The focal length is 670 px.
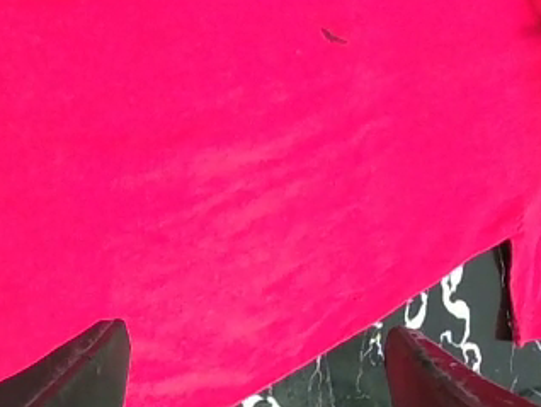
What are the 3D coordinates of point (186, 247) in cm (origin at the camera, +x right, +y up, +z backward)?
(-4.1, -2.2, -32.6)

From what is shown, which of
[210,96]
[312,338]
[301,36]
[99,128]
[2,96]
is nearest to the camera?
[2,96]

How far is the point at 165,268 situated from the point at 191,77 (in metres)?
0.091

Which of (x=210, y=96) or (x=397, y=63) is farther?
(x=397, y=63)

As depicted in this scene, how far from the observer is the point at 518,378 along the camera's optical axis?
52.2 cm

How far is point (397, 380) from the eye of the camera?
0.448 ft

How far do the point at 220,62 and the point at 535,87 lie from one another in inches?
10.13

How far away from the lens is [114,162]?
0.982 ft

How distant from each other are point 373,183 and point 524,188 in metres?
0.151

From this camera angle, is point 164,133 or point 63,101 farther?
point 164,133

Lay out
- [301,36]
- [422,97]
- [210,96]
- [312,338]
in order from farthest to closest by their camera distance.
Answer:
[422,97] > [312,338] > [301,36] > [210,96]

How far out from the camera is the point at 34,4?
0.890 ft

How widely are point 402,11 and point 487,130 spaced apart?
11.0cm

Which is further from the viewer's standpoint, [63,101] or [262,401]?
[262,401]

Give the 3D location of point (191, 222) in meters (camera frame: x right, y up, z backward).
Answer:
(-0.039, -0.010, -0.326)

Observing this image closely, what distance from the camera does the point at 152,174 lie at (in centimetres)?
31.1

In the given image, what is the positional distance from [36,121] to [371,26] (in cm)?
19.5

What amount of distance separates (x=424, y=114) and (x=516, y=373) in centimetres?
24.1

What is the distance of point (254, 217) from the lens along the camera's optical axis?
1.140 ft

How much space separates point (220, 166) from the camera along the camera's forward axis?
0.332m

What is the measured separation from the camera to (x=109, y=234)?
0.989ft

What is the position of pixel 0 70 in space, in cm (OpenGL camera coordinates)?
(-10.8, 5.3, -26.7)

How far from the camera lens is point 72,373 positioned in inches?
4.16
